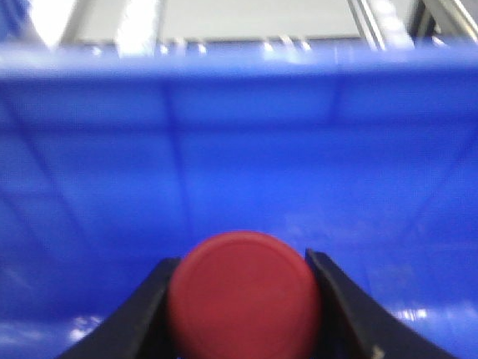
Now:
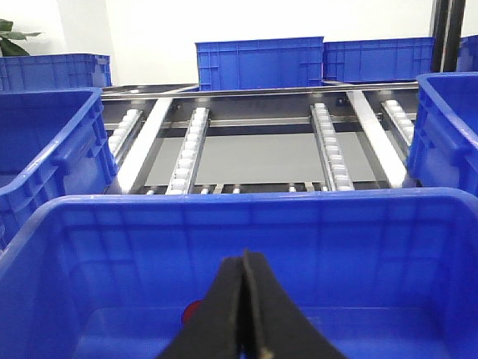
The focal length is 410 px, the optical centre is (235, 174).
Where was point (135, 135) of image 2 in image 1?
out of view
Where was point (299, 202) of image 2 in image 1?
[463, 70]
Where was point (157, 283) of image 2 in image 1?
[114, 228]
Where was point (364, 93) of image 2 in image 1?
out of view
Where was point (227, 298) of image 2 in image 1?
on the gripper
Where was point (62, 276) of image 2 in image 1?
out of view
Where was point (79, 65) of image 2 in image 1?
out of view
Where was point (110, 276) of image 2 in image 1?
[16, 220]
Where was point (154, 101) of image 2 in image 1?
out of view
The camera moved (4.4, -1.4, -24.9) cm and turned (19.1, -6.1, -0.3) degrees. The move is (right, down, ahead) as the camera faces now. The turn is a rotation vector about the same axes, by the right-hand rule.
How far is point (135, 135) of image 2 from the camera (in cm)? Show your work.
Match in image 1: out of view, so can't triangulate
Depth ≈ 98.8 cm
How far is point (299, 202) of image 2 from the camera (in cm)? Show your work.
Match in image 1: (463, 70)
Lens distortion: small
Corrected for the turn = (463, 70) rotated by (-19.1, 6.1, 0.3) degrees = (517, 208)
Parallax in x = 517 - 299 = 218 px
Pixels from centre = 517 - 235 = 282 px
Depth = (focal length · move right - pixels from centre · move ahead) / parallax = (410 · 4.4 - 282 · (-24.9)) / 218 = (1804 - (-7021.8)) / 218 = 8825.8 / 218 = 40.5 cm
